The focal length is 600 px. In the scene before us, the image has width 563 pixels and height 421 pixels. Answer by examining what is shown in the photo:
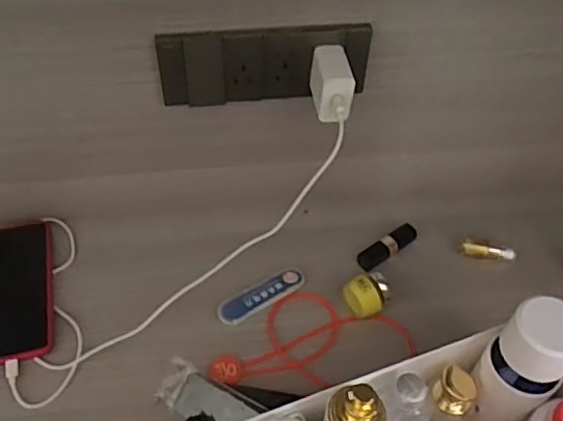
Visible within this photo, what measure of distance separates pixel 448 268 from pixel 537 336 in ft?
0.778

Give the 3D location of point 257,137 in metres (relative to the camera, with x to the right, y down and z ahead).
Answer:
(-0.027, -0.082, 0.667)

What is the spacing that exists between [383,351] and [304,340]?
79 millimetres

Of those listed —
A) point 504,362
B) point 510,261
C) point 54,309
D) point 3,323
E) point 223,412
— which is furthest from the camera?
point 3,323

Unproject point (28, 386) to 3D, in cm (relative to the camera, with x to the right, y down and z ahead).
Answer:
(-23.4, 16.3, 55.5)

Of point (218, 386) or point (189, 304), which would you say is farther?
point (189, 304)

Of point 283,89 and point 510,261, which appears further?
point 510,261

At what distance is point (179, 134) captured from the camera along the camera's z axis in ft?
2.166

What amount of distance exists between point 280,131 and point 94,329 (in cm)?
28.5

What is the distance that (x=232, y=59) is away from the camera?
1.787 ft

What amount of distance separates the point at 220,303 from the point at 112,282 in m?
0.119

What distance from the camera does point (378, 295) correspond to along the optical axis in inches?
23.47

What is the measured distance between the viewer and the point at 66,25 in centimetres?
58.7

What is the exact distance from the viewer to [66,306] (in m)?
0.606

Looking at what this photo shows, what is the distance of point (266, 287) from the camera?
0.632 metres

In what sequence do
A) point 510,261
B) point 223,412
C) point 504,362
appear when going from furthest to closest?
point 510,261 → point 223,412 → point 504,362

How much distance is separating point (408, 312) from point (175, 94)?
0.325 meters

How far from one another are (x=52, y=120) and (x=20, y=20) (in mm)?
102

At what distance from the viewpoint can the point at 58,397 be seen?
21.81 inches

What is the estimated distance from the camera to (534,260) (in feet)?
2.182

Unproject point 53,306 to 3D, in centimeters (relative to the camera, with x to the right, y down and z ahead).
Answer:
(-23.0, 9.7, 60.4)

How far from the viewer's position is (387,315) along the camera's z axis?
2.052ft

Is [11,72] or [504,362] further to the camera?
[11,72]
